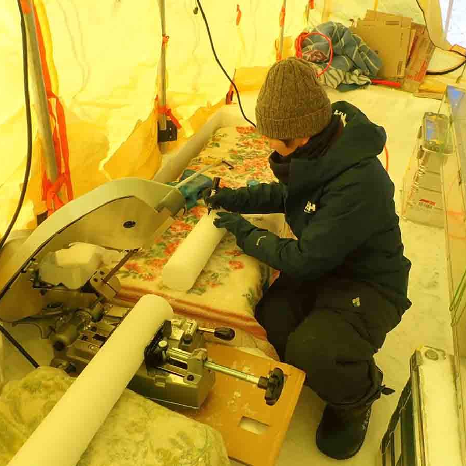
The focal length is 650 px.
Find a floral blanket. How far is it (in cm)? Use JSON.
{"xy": [228, 261], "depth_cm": 193.0}
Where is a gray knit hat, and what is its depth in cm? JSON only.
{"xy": [292, 102], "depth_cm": 165.9}
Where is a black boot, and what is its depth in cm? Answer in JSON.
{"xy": [348, 422], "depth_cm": 177.6}
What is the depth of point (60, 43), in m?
1.702
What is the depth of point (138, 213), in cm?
152.2
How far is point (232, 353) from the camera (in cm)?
172.9
